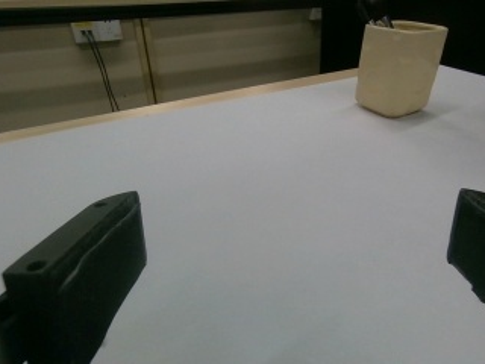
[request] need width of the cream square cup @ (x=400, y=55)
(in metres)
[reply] 0.098 metres
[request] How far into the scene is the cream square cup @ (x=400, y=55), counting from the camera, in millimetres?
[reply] 389 millimetres
